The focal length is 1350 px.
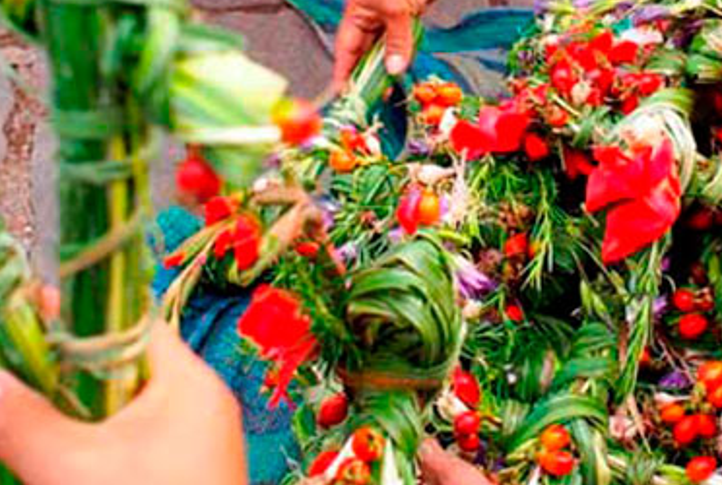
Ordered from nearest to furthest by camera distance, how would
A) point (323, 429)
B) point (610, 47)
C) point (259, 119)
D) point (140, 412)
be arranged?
point (259, 119) < point (140, 412) < point (323, 429) < point (610, 47)

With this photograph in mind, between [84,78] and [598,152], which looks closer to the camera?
[84,78]

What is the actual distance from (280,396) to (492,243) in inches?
11.8

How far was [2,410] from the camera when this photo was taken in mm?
711

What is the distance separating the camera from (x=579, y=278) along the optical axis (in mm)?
1423

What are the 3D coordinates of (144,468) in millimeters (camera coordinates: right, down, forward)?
(-113, 118, 703)

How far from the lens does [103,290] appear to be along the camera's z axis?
652 millimetres

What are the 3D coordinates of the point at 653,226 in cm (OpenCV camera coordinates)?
(28, -2, 127)

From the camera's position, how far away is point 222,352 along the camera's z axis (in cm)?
163

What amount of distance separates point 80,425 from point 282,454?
828mm

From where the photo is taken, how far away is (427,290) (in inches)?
40.6

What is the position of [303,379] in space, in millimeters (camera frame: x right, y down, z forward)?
(-54, 130, 1276)

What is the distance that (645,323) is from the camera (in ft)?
4.35

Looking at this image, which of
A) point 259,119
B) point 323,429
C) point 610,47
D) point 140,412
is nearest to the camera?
point 259,119

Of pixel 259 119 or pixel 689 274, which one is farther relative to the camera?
pixel 689 274

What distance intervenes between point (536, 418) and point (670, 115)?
336 millimetres

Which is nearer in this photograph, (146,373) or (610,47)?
(146,373)

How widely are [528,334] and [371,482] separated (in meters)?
0.44

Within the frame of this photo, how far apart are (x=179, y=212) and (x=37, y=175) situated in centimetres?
57

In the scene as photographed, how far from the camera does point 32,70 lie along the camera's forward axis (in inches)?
99.1

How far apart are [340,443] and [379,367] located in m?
0.08

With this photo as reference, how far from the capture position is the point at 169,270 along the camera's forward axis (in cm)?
173

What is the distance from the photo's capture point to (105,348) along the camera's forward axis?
0.67 metres
